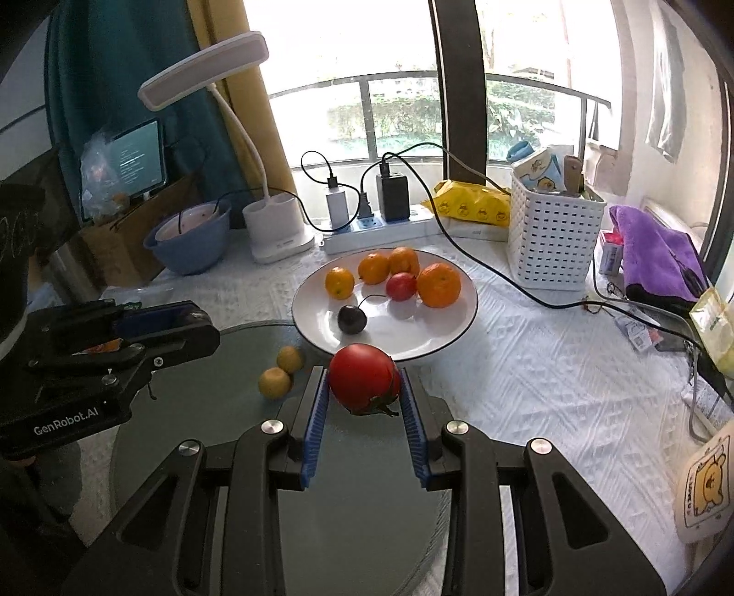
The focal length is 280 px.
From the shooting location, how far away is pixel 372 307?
0.954 feet

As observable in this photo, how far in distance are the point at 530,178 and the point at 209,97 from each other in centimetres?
47.2

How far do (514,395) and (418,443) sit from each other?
0.521 ft

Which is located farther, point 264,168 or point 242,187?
point 242,187

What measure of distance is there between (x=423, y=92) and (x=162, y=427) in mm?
1982

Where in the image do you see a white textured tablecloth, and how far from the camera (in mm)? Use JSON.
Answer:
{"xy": [542, 367], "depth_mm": 207}

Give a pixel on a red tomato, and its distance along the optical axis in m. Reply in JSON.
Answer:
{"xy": [364, 377], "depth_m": 0.110}

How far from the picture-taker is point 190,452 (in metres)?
0.062

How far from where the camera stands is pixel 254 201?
1.551 feet

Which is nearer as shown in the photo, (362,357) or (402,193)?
(362,357)

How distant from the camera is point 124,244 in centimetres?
34.1

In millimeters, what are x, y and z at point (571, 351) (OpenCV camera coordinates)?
(197, 48, 210)

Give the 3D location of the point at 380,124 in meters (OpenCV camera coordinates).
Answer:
(0.115, -1.152, 1.598)

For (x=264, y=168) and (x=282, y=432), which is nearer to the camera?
(x=282, y=432)

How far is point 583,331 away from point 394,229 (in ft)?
0.933

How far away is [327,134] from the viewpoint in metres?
1.708

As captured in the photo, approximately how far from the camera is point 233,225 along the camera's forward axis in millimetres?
521

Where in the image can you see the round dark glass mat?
[358, 514]

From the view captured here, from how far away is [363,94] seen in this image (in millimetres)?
1470

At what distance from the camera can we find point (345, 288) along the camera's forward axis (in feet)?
0.968

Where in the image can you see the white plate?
(452, 333)
